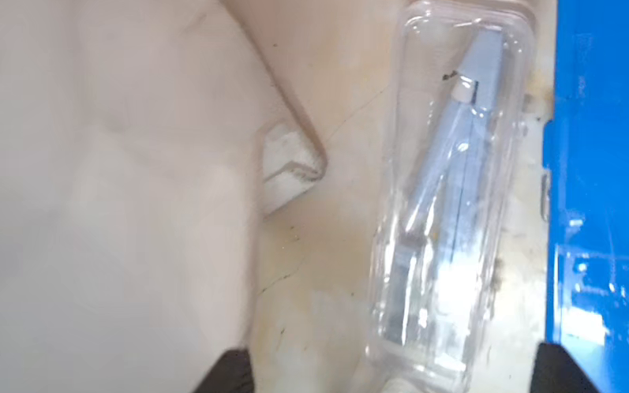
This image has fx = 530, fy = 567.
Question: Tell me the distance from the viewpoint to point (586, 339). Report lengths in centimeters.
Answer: approximately 18.1 cm

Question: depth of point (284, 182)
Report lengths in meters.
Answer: approximately 0.224 m

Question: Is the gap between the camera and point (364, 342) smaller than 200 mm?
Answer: nope

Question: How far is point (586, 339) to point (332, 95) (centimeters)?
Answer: approximately 12.0 cm

